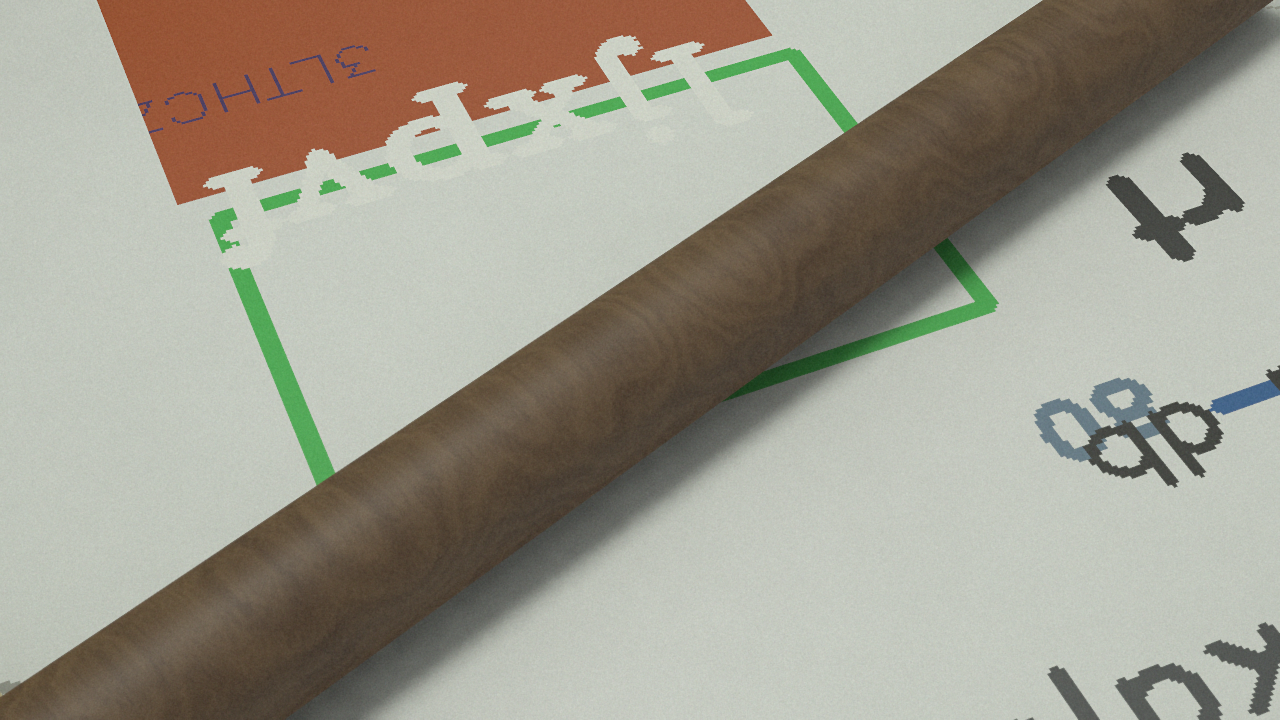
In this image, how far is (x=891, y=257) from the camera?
33.6cm

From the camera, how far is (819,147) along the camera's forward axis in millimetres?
378

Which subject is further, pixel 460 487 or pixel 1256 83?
pixel 1256 83

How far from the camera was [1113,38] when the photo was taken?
360 millimetres

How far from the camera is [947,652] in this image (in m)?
0.30

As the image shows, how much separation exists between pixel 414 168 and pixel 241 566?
0.381 ft

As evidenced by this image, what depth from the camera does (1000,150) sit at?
1.135 feet

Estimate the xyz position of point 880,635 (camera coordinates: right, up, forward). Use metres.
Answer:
(0.035, -0.040, 0.300)

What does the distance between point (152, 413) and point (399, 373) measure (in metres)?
0.04

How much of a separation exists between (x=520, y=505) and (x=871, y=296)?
8.3 cm

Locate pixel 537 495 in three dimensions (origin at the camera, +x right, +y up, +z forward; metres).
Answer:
(-0.015, -0.020, 0.299)

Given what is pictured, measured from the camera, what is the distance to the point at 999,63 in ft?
1.16

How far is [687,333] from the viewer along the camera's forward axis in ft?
1.02

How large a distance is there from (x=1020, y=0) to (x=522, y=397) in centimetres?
16.0

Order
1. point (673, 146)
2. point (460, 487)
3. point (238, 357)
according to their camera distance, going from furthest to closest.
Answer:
point (673, 146) → point (238, 357) → point (460, 487)

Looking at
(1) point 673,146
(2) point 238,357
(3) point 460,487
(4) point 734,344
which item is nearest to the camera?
(3) point 460,487

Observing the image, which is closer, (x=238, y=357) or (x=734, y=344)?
(x=734, y=344)

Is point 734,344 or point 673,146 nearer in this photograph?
point 734,344

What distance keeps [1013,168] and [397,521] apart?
0.13m

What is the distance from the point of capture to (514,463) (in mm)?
297

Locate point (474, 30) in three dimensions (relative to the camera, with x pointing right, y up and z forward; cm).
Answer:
(-3.3, 6.5, 40.6)

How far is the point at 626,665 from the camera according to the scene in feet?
0.98

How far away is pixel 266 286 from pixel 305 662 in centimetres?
9.6
